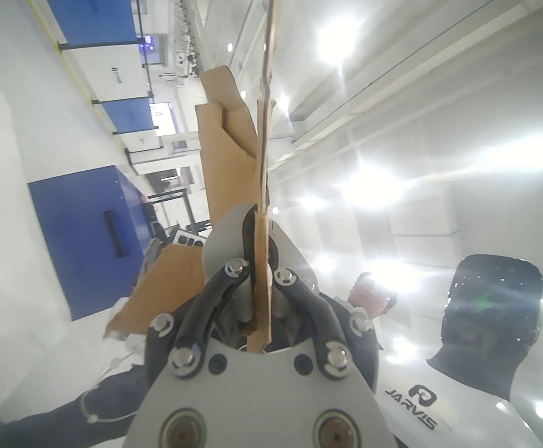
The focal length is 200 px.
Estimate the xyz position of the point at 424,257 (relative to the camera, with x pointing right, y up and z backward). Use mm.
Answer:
(3909, -817, -4800)

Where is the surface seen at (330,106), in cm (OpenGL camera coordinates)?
(172.4, 303.7, -515.0)

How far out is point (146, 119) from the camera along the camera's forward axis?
4.391 m

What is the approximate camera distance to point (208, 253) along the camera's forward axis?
10.5 cm

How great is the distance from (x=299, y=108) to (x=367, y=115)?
6.016 feet

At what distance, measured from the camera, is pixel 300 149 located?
6.482m

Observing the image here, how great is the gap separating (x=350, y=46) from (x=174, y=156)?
497.5 cm

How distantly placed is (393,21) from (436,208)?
3843mm

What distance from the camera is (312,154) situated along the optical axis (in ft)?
20.843

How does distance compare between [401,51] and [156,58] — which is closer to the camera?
[401,51]

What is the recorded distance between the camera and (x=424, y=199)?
4.598m

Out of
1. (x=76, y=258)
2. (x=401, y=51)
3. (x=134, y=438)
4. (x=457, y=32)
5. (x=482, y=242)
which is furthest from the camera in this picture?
(x=482, y=242)

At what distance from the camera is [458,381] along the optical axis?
28.9 cm

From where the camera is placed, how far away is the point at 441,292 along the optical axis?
14.495 feet

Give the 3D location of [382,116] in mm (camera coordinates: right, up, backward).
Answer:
(2849, 2586, -4748)

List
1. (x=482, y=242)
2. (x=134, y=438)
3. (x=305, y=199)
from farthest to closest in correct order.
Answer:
(x=305, y=199) → (x=482, y=242) → (x=134, y=438)

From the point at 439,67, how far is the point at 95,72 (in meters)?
6.198

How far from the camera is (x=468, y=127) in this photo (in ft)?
11.871

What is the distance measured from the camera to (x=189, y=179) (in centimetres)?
690.2

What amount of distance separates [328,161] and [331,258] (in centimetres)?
310.0

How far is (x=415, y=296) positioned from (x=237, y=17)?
7.898m

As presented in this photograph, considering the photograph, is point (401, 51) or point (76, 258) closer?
point (76, 258)

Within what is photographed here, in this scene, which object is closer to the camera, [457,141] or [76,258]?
[76,258]
